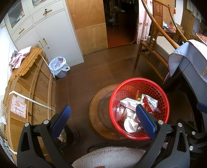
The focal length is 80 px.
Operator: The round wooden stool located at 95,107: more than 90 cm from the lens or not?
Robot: no
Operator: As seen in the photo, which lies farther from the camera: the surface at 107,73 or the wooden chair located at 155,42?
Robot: the surface at 107,73
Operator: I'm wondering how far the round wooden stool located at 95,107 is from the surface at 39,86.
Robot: 63.5 cm
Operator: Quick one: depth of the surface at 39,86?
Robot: 59.8 cm
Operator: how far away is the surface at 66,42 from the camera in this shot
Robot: 83.1 cm
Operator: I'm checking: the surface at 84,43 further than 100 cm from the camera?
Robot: yes
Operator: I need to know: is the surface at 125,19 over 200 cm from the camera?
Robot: yes
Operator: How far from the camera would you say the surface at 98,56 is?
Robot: 125.4 cm
